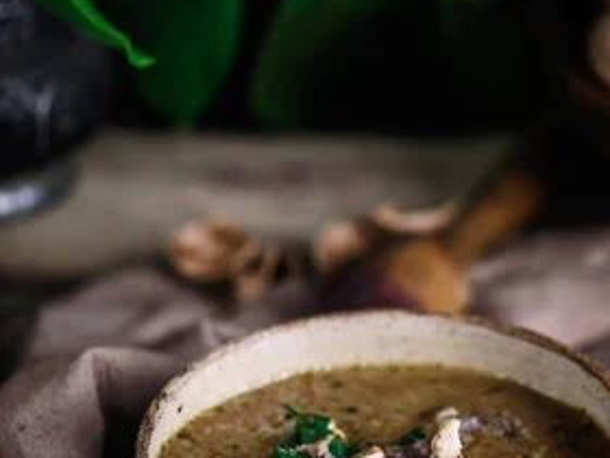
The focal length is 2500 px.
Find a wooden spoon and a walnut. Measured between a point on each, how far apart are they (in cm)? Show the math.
Wooden spoon: pixel (443, 251), depth ≈ 97.7 cm
Walnut: pixel (223, 256), depth ≈ 102.2 cm
Difference in the image plane ≈ 9.0 cm
Depth difference = 102.2 − 97.7 = 4.5 cm
Distance = √(difference in the image plane² + depth difference²) = √(9.0² + 4.5²) = 10.1 cm
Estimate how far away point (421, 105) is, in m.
1.273
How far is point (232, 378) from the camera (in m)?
0.829
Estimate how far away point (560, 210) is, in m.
1.056
